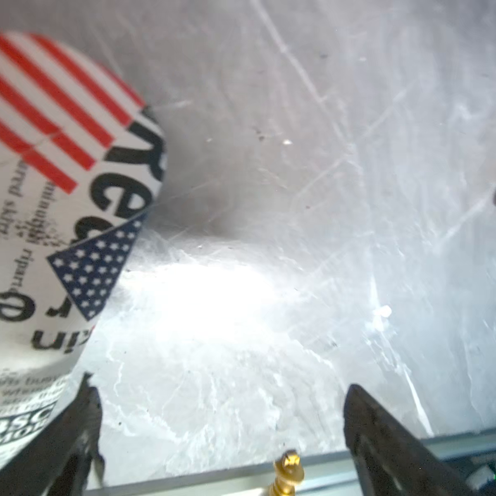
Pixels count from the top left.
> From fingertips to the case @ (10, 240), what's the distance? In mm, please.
about 83mm
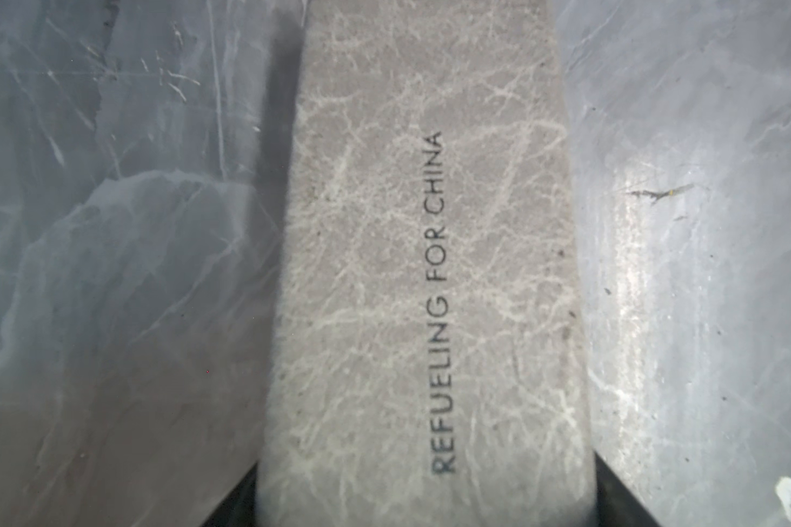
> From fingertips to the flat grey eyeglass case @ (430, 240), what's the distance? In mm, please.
about 53mm
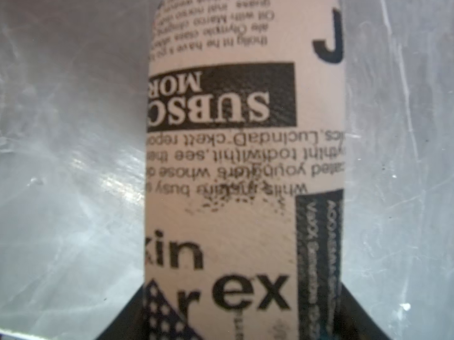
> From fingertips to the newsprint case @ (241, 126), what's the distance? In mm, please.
about 67mm
